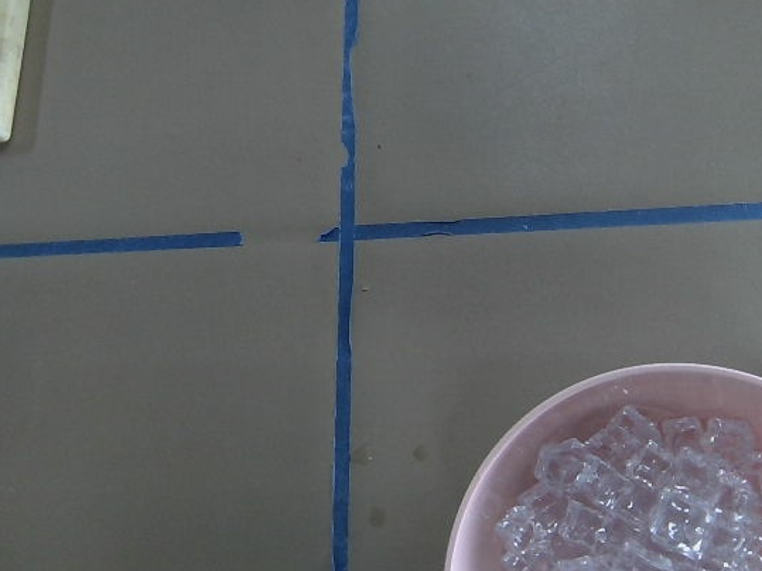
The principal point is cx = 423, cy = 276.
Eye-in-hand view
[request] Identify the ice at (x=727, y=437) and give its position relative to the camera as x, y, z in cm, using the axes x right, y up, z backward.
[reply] 15.2, -8.1, -32.7
